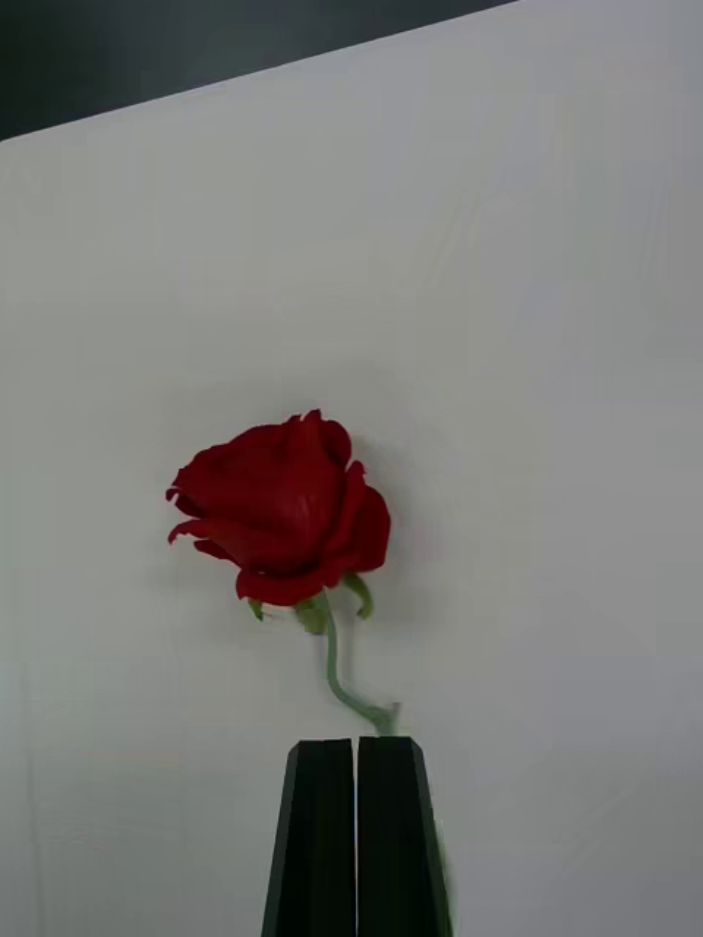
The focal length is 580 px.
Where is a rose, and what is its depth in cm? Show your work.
Position in the image: (287, 505)
Endpoints: (236, 436), (313, 596)
Size in pixels = sqrt((313 - 236)^2 + (596 - 436)^2) = 178 px
Real size: about 7.2 cm
Depth = focal length * real size / size in pixels = 580 * 7.2 / 178 = 23.5 cm
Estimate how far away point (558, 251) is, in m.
0.263
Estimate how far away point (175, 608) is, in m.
0.288
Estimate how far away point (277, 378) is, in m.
0.285
